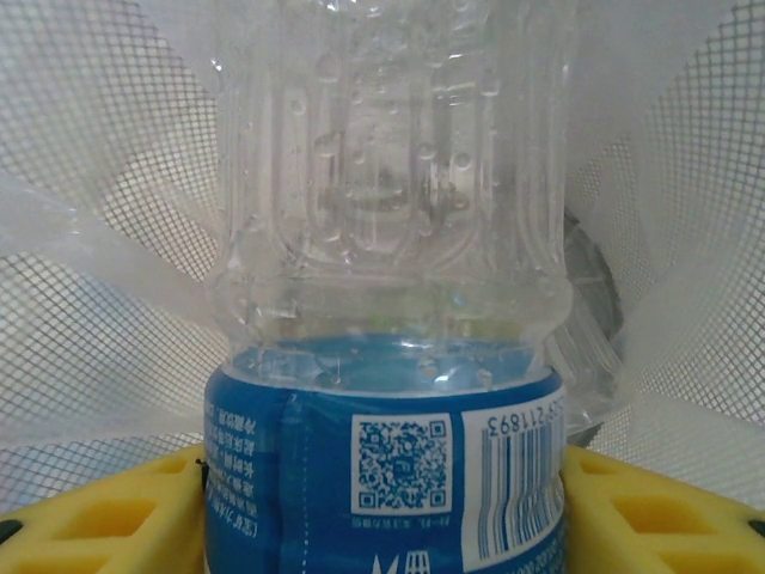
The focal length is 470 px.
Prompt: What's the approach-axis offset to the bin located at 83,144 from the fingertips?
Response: approx. 7.4 cm

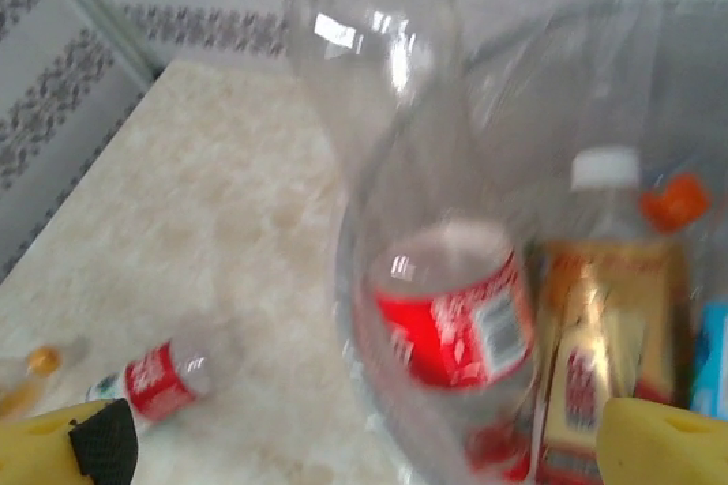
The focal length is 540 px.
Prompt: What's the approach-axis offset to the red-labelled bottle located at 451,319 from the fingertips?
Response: approx. 10.7 cm

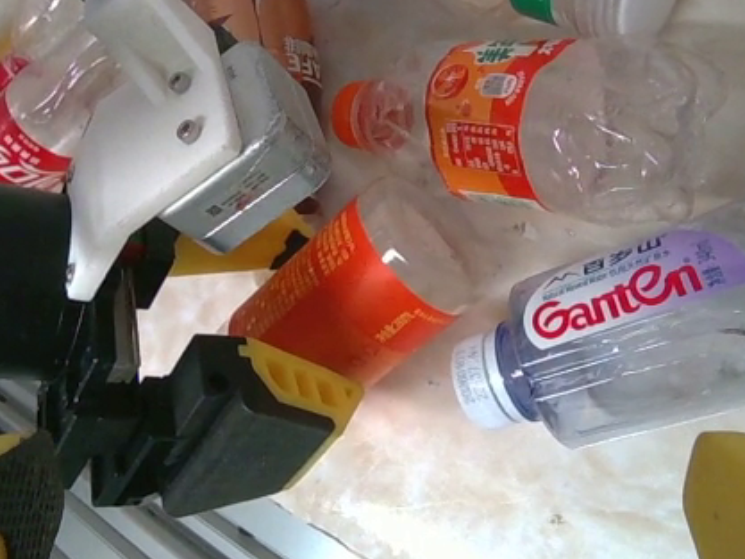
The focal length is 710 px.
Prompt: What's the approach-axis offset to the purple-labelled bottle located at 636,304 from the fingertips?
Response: approx. 8.9 cm

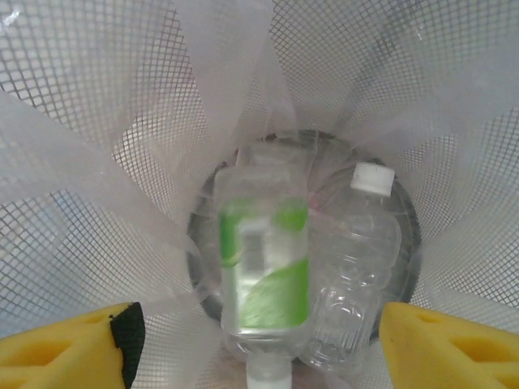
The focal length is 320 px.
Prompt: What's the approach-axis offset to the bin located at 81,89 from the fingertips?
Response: approx. 4.4 cm

